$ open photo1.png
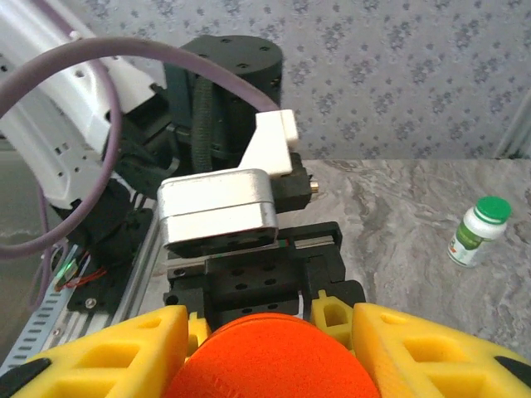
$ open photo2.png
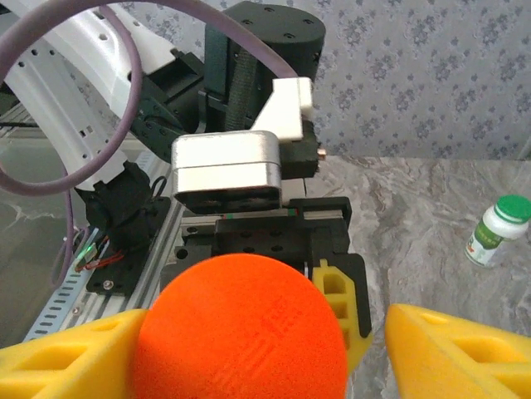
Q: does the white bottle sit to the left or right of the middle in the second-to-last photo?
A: right
